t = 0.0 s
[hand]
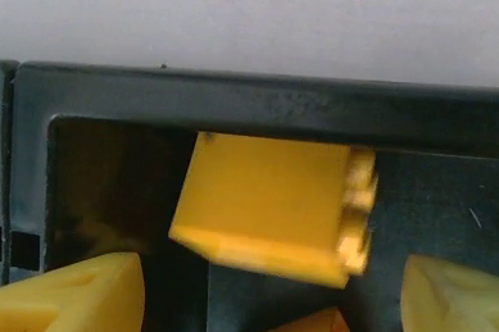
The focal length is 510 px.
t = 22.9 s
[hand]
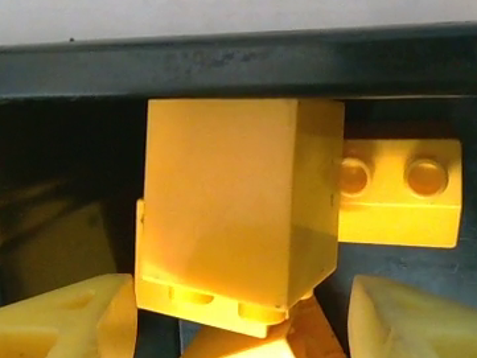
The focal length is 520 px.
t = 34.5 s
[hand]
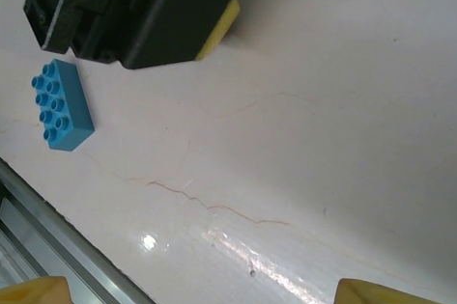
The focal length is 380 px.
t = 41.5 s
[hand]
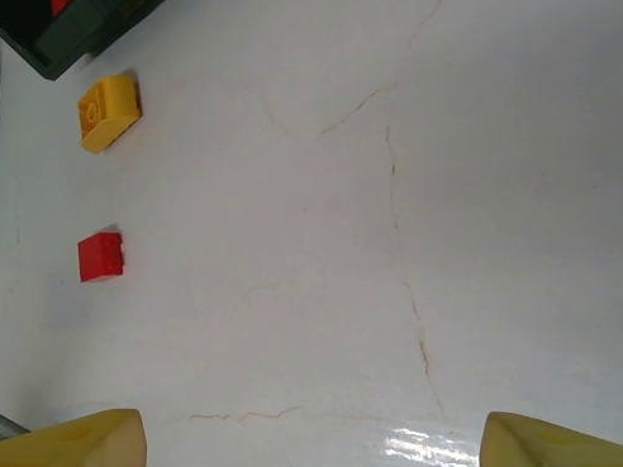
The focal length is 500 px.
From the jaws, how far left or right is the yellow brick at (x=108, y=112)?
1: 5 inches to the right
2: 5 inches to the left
2

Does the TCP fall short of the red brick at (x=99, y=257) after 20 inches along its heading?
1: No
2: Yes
1

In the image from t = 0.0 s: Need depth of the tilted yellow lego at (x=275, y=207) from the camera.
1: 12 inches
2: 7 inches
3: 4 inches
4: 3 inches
3

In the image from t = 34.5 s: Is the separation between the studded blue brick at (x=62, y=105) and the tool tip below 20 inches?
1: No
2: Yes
2

